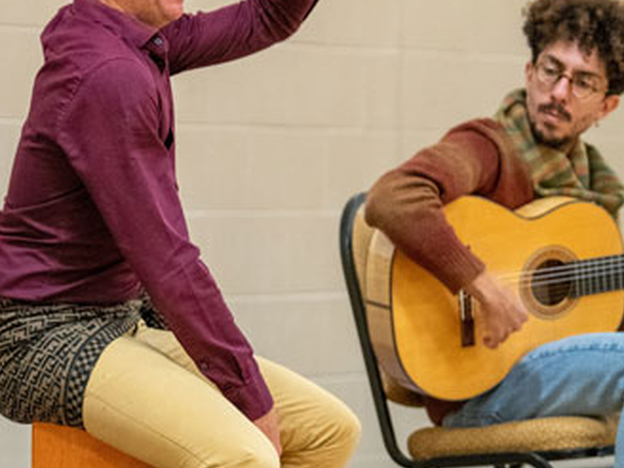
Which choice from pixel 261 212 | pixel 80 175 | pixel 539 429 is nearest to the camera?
pixel 80 175

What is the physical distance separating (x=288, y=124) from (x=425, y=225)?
3648 mm

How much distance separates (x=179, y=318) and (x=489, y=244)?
1.55m

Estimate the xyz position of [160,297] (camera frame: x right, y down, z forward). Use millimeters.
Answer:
(-212, 89, 5802)

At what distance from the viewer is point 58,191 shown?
5994 millimetres

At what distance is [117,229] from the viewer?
5.78 metres

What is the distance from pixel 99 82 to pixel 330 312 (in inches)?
201

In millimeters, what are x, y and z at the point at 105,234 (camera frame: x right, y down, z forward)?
(-303, 1, 6076)

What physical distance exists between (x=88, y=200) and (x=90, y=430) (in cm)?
34

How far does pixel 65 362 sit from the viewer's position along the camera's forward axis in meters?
5.93

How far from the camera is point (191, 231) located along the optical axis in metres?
10.1

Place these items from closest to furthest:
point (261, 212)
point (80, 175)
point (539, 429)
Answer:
point (80, 175)
point (539, 429)
point (261, 212)

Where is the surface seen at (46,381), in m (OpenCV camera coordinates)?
(-0.38, 0.21, 5.95)

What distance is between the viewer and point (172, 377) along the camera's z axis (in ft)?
19.4

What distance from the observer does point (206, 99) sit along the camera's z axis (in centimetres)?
1019

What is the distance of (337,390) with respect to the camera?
11.0 m

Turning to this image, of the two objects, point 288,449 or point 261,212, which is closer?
point 288,449

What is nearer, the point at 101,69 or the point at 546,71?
the point at 101,69

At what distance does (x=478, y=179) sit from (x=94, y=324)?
1.36m

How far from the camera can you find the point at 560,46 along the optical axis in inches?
290

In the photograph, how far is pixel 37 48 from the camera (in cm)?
953

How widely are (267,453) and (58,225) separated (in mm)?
469

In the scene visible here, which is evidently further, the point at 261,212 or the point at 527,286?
the point at 261,212
